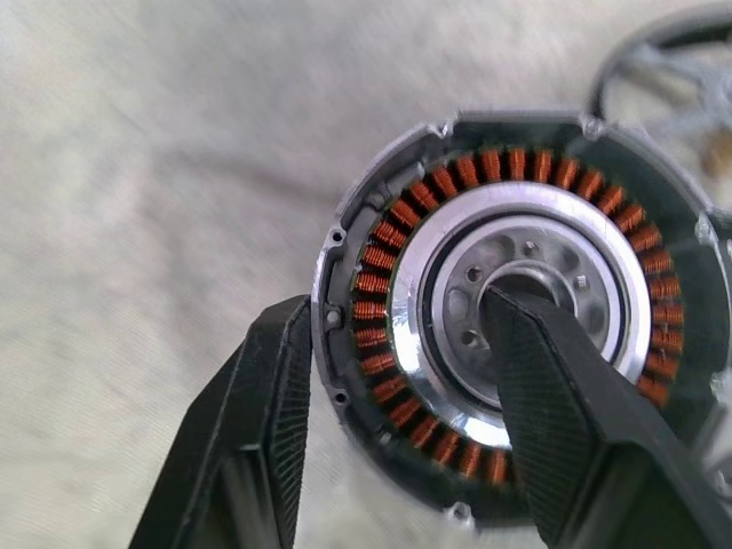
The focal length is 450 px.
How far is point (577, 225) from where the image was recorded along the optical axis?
102 mm

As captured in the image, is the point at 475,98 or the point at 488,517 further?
the point at 475,98

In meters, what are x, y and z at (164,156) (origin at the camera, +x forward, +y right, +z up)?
(0.141, -0.061, 0.037)

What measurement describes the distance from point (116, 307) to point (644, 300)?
13.7cm

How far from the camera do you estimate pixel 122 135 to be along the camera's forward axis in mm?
142

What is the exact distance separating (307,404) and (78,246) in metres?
0.095

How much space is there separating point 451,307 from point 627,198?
0.159 ft

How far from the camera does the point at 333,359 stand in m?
0.106

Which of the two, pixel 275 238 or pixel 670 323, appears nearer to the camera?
pixel 670 323

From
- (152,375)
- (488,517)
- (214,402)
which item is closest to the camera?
(214,402)

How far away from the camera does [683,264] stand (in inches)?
3.95

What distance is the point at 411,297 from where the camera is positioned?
0.104 m

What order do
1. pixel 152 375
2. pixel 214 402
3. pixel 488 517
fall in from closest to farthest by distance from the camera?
pixel 214 402, pixel 488 517, pixel 152 375

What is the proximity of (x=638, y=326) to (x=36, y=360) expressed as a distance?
15.7 centimetres

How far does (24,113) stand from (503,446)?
17.1 centimetres

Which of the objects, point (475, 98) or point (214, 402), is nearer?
point (214, 402)

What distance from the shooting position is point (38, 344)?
127 mm

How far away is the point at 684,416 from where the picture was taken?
3.79 inches

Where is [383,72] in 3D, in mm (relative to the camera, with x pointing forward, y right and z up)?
(150, 8, 67)

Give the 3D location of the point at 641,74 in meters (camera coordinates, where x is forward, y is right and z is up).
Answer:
(0.148, 0.093, 0.066)

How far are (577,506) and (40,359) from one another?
137 millimetres

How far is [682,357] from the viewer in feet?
0.328

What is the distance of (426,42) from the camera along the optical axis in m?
0.155
